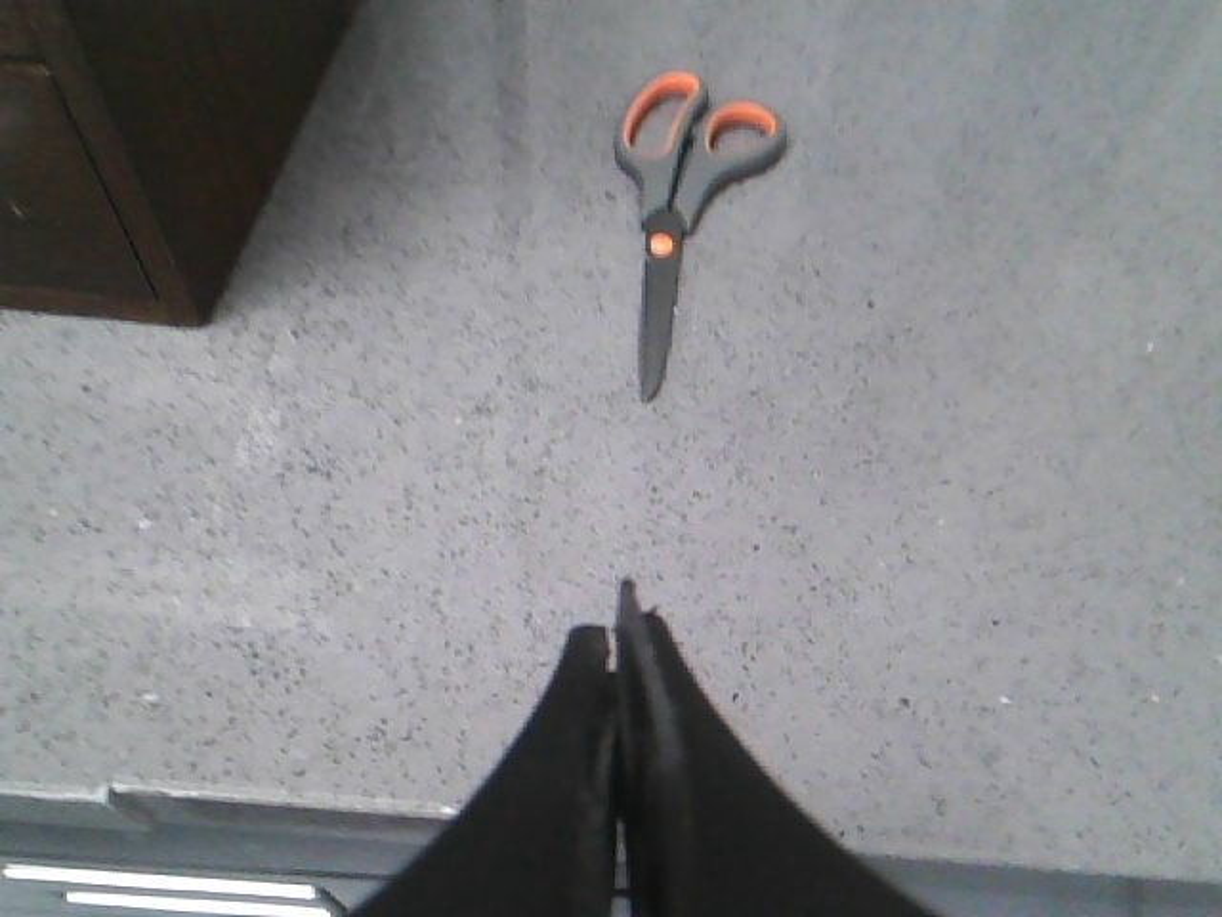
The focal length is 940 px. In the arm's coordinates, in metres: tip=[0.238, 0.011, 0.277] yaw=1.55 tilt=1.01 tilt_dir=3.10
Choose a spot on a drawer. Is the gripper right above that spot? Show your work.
Drawer: at (65, 243)
Where the gripper would land: below the picture
Gap right in the picture ≈ -0.189 m
Gap up in the picture ≈ 0.210 m
Picture right, in the arm's axes = (cos(yaw), sin(yaw)) = (cos(1.55), sin(1.55)) = (0.021, 1.000)
Picture up, in the arm's axes = (-sin(yaw), cos(yaw)) = (-1.000, 0.021)
Move = gap right * picture right + gap up * picture up = -0.189 * (0.021, 1.000) + 0.210 * (-1.000, 0.021) = (-0.214, -0.185) m
Target = tip + move = (0.238, 0.011) + (-0.214, -0.185) = (0.024, -0.174) m
Distance to move = sqrt((-0.214)^2 + (-0.185)^2) = 0.283 m
Lined up (within 0.02 m)? 0.283 >= 0.02, so no
